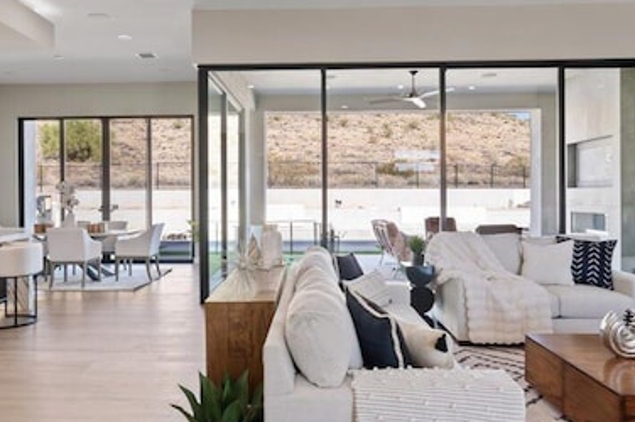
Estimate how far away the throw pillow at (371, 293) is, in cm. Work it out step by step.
Opposite edges: (344, 281), (388, 307)
Actual size ≈ 32.7 cm
Size in the image = √((388 - 344)² + (307 - 281)²) = 51 px
Focal length ≈ 510 px
Depth = focal length × actual size / size in the image = 510 × 32.7 / 51 = 327.0 cm
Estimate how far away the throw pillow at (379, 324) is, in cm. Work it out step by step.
Opposite edges: (346, 285), (369, 369)
Actual size ≈ 36.8 cm
Size in the image = √((369 - 346)² + (369 - 285)²) = 87 px
Depth = focal length × actual size / size in the image = 510 × 36.8 / 87 = 215.7 cm
